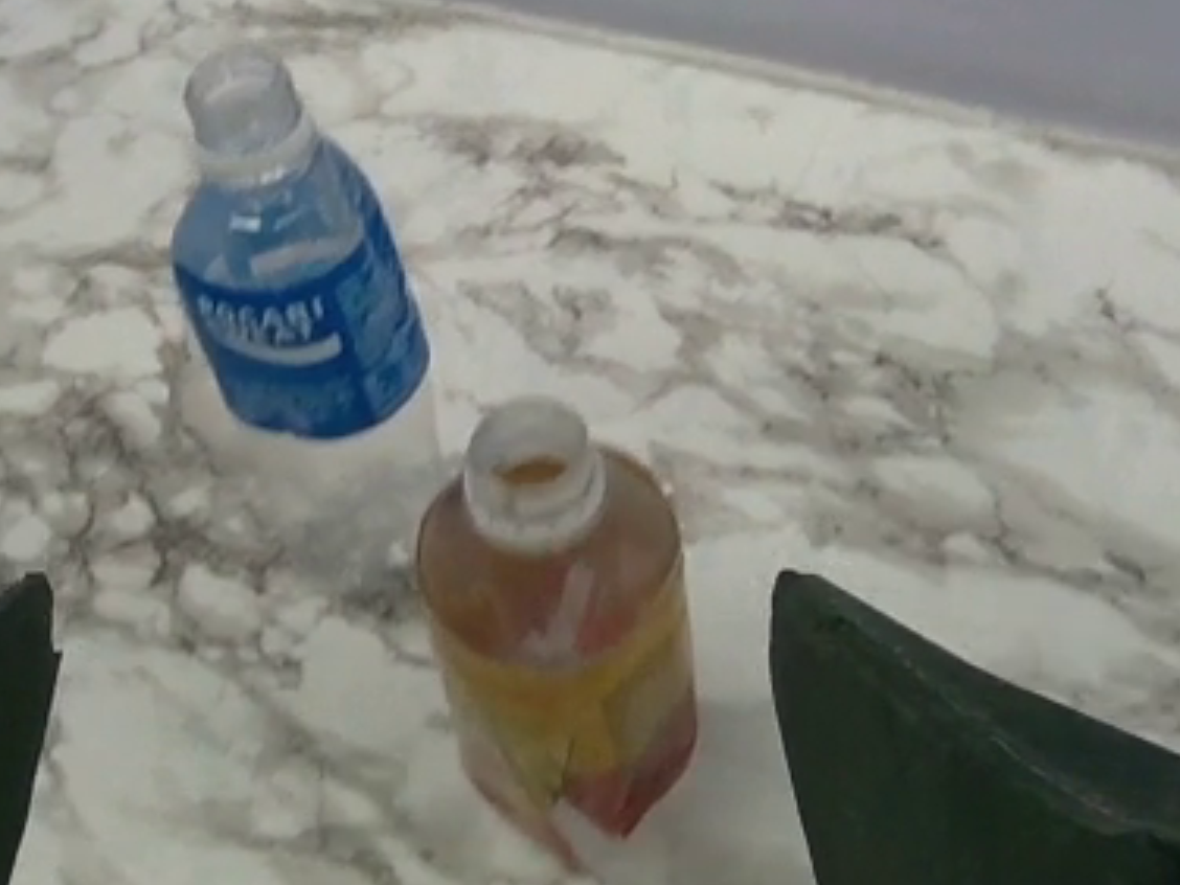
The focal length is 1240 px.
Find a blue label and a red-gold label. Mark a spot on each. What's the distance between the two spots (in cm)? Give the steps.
Blue label: at (290, 299), depth ≈ 32.3 cm
Red-gold label: at (572, 710), depth ≈ 29.6 cm
Gap in the image plane ≈ 12.4 cm
Depth gap = 32.3 - 29.6 = 2.7 cm
Straight-line distance = sqrt(gap in the image plane^2 + depth gap^2) = sqrt(12.4^2 + 2.7^2) = 12.7 cm
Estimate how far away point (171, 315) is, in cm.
54.7
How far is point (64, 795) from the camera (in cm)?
42.6
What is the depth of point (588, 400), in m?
0.490
